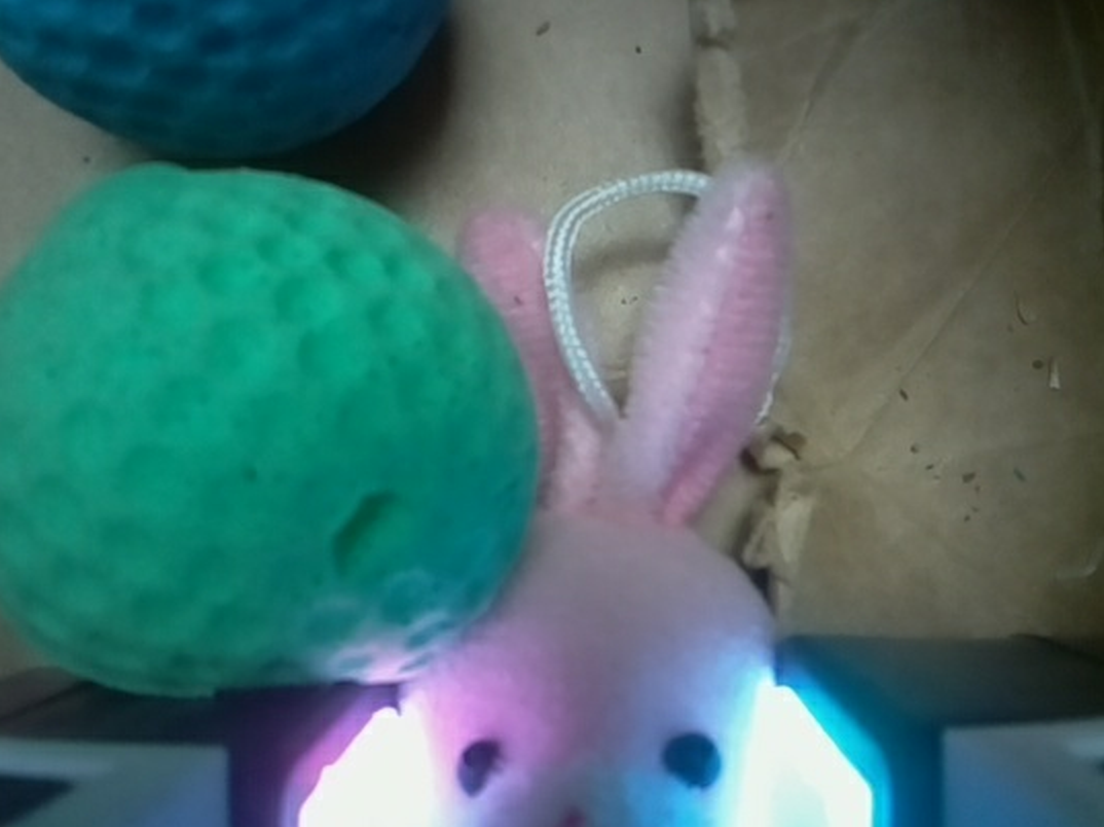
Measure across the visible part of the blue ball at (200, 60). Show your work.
Physical size ≈ 3.0 cm
Opposite edges: (3, 60), (418, 60)
Apparent size = 418 - 3 = 415 px
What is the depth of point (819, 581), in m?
0.071
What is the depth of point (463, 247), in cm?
6.6
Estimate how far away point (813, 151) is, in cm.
7.0
